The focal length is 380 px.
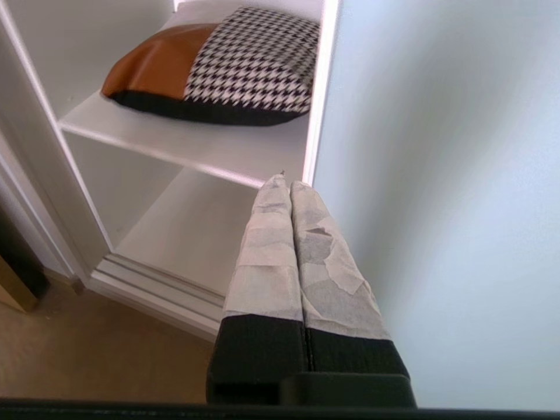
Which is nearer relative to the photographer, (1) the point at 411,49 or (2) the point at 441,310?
(1) the point at 411,49

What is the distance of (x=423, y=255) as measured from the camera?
575 mm

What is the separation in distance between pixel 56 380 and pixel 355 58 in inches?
41.34

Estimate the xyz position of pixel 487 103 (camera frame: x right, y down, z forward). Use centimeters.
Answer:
(20.9, -10.8, 39.7)

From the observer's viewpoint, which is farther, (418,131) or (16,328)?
(16,328)

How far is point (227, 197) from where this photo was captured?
4.203ft

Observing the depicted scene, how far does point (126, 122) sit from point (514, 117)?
0.675m

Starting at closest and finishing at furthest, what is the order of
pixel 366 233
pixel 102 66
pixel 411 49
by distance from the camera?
1. pixel 411 49
2. pixel 366 233
3. pixel 102 66

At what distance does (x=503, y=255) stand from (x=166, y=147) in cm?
58.3

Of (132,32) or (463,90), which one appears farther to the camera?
(132,32)

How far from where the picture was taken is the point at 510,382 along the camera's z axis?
27.11 inches

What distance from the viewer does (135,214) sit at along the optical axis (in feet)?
3.795

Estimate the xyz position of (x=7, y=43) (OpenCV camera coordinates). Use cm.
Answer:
(-49.2, -30.2, 64.4)

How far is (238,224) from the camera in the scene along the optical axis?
1.198 metres

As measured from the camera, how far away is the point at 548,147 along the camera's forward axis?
1.343 feet

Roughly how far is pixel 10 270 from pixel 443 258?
1031 millimetres

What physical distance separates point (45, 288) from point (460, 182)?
3.820ft

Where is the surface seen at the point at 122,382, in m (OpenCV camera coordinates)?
(-0.409, 0.448, 0.942)

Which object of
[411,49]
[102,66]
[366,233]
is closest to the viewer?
[411,49]

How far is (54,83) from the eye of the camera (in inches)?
28.97

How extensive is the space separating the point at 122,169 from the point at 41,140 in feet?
0.886

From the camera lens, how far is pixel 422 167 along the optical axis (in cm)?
46.7

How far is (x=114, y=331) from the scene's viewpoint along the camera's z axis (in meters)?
1.032
